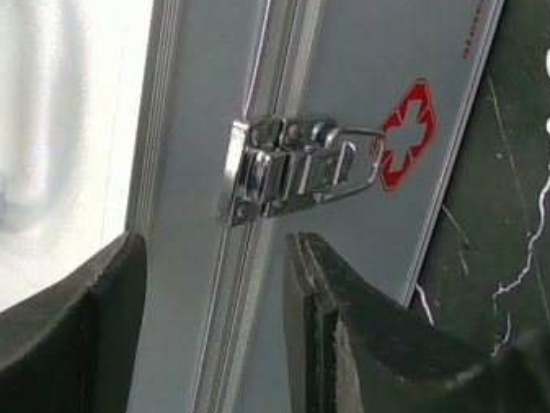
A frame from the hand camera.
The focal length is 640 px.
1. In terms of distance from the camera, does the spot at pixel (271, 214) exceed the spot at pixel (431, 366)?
Yep
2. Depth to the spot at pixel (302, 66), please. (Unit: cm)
17.2
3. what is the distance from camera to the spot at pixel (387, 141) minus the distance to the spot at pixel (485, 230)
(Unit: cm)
-4.5
